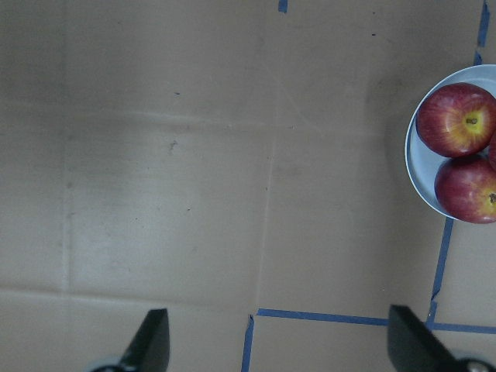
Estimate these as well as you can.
tool tip to the plate at 422,160 along axis: 28.4cm
end effector to the apple at 457,116 axial: 21.9cm
the apple at 457,116 left/right of gripper: right
the plate at 422,160 in-plane gripper correction: right by 19.6cm; up by 5.7cm
Aim at the apple at 457,116 image vertical direction: up
